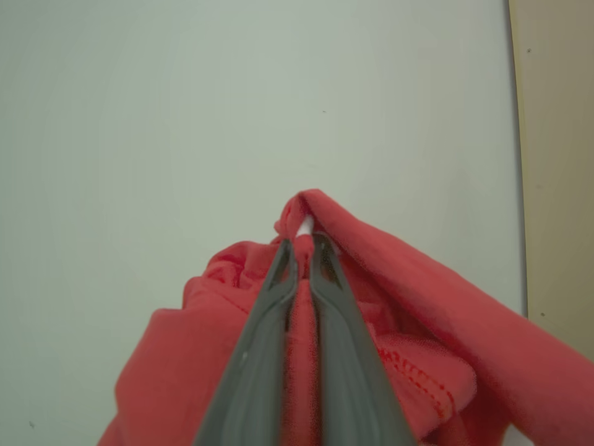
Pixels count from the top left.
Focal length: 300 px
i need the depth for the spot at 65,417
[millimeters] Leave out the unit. 343
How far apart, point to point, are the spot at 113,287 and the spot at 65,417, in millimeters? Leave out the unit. 165
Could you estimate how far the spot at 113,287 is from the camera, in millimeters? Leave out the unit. 386
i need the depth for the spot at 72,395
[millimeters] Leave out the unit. 351
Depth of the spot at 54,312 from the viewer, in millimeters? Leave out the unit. 344
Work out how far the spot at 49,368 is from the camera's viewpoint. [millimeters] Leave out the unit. 337
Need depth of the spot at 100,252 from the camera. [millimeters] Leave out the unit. 382
